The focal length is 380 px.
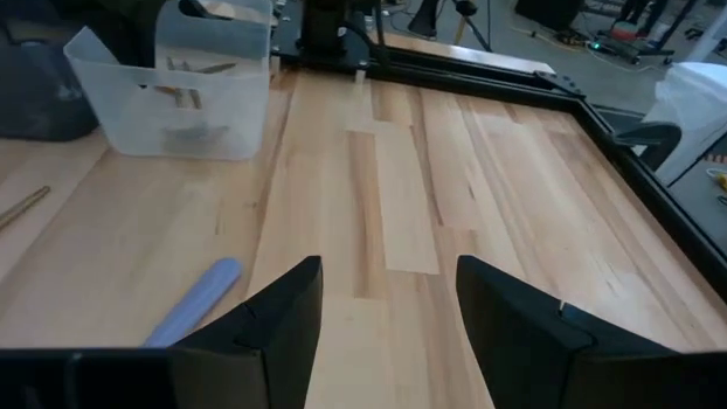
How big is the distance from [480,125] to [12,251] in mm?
445

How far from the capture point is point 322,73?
1.573 feet

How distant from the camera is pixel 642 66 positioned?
12.103 feet

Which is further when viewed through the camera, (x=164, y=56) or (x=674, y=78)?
(x=674, y=78)

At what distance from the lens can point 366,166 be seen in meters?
0.358

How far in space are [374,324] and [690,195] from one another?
8.615 ft

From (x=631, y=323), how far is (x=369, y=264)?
20.2 cm

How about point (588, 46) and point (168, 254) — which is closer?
point (168, 254)

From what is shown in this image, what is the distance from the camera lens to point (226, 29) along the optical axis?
0.440 metres

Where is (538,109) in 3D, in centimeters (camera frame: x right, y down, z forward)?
(24.4, -13.3, 52.6)

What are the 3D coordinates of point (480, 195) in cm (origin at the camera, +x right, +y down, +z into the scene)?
(11.2, -0.8, 35.9)

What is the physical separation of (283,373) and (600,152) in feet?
1.698

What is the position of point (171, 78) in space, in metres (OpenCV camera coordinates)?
(-0.140, -0.091, 0.271)

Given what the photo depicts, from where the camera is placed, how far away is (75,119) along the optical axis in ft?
1.004

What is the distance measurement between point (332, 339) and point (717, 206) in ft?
8.900

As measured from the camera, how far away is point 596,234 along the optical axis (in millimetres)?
350

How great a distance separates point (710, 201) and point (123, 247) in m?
2.815

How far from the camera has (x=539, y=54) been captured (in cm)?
335.9

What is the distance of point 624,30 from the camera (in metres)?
3.835

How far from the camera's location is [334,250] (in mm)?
278

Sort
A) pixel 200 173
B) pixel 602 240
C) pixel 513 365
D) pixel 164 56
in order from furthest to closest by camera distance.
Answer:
pixel 164 56 → pixel 602 240 → pixel 200 173 → pixel 513 365

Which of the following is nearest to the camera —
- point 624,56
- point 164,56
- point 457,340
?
point 457,340

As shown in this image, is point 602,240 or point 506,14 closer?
point 602,240
